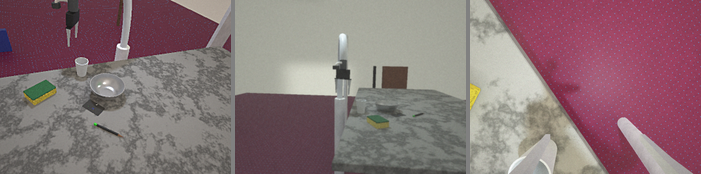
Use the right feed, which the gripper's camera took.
1. Next, the distance between the cup at (545,159) and the point at (620,68). Report lengths in cm. Roughly is fine.
89
2. Can you see whether the point at (564,88) or the cup at (545,159) is farther from the camera?
point at (564,88)
3. Camera-to-point at (611,138) range (cm)? Roughly is fine.
103
4. How far is the point at (642,167) from me, looking through this camera (cm)? Roughly is fine.
104
5. Give me the range from the camera to the point at (620,68). Report lengths in cm. Roughly is fine.
100
6. depth from camera for the point at (659,93)
Report lengths in cm. Roughly is fine.
101
7. From where this photo was taken, how far away is the point at (573,16) (cm)? Roughly is fine.
99
8. From the camera, how far is the point at (674,32) (cm)? Roughly is fine.
98
